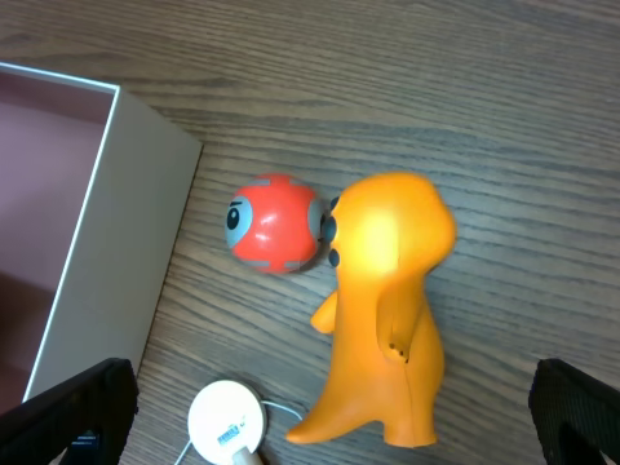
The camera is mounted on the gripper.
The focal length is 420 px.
jaw tips to the blue eye at [239, 221] forward along the gripper's pointing direction	13.8 centimeters
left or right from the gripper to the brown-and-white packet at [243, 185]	not in view
